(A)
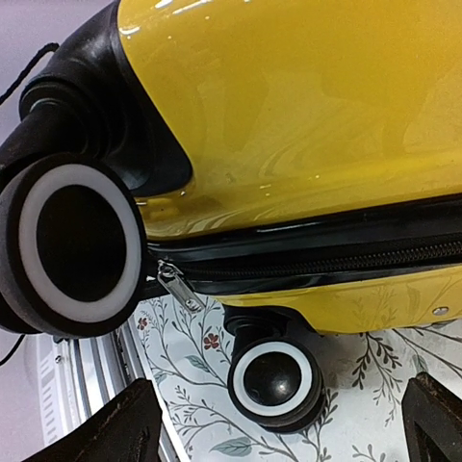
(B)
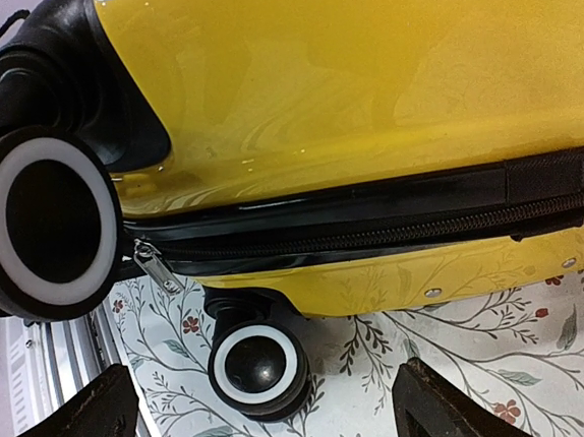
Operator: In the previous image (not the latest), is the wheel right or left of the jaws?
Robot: Left
